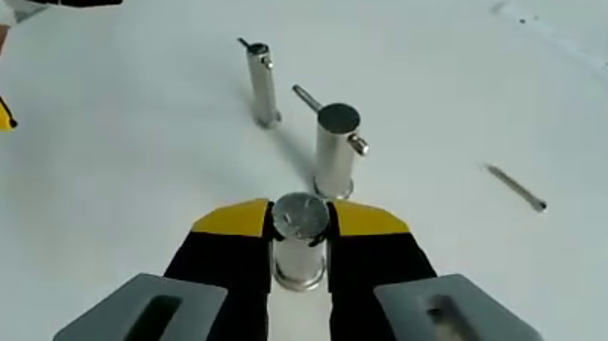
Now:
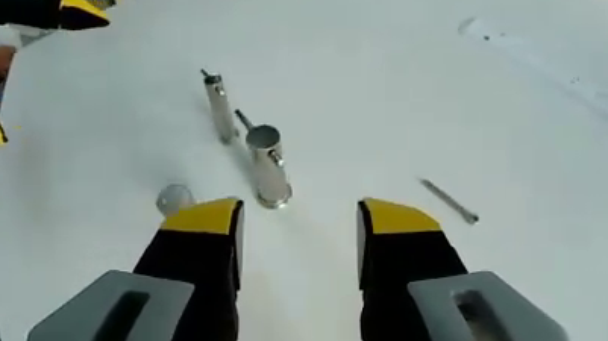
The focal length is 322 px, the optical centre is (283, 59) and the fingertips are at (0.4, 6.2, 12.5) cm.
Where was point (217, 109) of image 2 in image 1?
[260, 87]
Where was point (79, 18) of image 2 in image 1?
out of view
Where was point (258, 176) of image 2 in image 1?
[318, 167]
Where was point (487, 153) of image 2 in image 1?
[543, 137]
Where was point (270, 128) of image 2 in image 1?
[346, 107]
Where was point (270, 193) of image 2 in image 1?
[330, 187]
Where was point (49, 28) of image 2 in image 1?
[47, 2]
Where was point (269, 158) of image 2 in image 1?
[348, 144]
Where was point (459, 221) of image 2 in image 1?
[526, 209]
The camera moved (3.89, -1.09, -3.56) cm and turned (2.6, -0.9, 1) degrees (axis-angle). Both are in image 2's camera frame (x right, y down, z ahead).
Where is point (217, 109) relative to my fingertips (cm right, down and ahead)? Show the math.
In image 1: (260, 87)
Lens distortion: small
Corrected for the turn = (260, 87) rotated by (-2.6, 0.9, -1) degrees = (266, 102)
Disparity in x = 266 − 217 = 49 px
Pixels from centre = 266 − 283 = -17 px
Depth = (focal length × move right − pixels from centre × move ahead) / disparity = (322 × 3.89 − (-17) × (-3.56)) / 49 = (1252.58 − 60.52) / 49 = 1192.06 / 49 = 24.3 cm
Right of the camera ≈ -5.1 cm
Down from the camera ≈ 3.9 cm
Offset = (right, down, depth) − fingertips = (-5.1, 3.9, 24.3) − (0.4, 6.2, 12.5) = (-5.5, -2.3, 11.8) cm
Between the fingers? no
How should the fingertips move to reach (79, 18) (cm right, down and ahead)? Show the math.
In image 1: out of view, so can't triangulate
Depth ≈ 22.9 cm
Right of the camera ≈ -17.0 cm
Down from the camera ≈ -3.4 cm
Offset = (right, down, depth) − fingertips = (-17.0, -3.4, 22.9) − (0.4, 6.2, 12.5) = (-17.4, -9.6, 10.4) cm
Between the fingers? no
